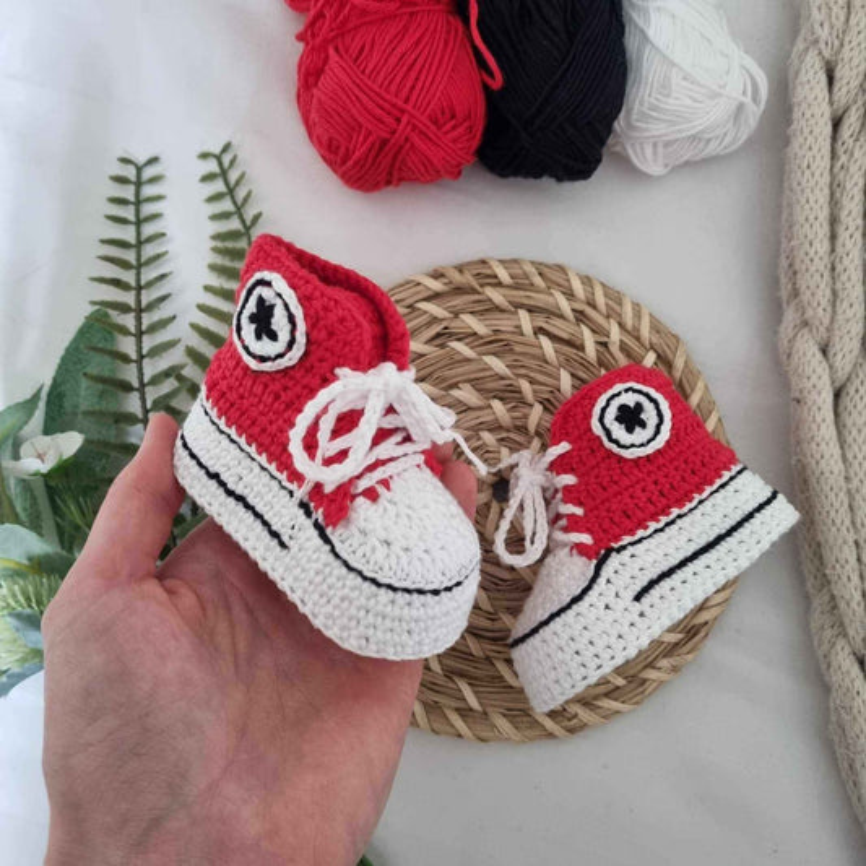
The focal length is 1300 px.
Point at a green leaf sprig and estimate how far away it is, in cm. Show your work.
Position in the image: (137, 299)
Edges: (134, 160), (134, 449)
Size in the image = 449 - 160 = 289 px
Real size ≈ 10.0 cm
Distance = focal length * real size / size in the image = 1300 * 10.0 / 289 = 45.0 cm
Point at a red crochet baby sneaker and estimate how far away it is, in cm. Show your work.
Position in the image: (330, 457)
Edges: (252, 246), (408, 655)
Size in the image = sqrt((408 - 252)^2 + (655 - 246)^2) = 438 px
Real size ≈ 11.4 cm
Distance = focal length * real size / size in the image = 1300 * 11.4 / 438 = 33.8 cm
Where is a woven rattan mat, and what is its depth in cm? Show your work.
Position in the image: (507, 411)
Edges: (527, 262), (540, 736)
Size in the image = sqrt((540 - 527)^2 + (736 - 262)^2) = 474 px
Real size ≈ 15.7 cm
Distance = focal length * real size / size in the image = 1300 * 15.7 / 474 = 43.1 cm
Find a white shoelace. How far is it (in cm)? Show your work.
Position in the image: (377, 415)
Edges: (290, 444), (452, 413)
Size in the image = sqrt((452 - 290)^2 + (444 - 413)^2) = 165 px
Real size ≈ 4.3 cm
Distance = focal length * real size / size in the image = 1300 * 4.3 / 165 = 33.9 cm
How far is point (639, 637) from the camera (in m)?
0.38
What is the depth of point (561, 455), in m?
0.40
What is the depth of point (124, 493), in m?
0.35
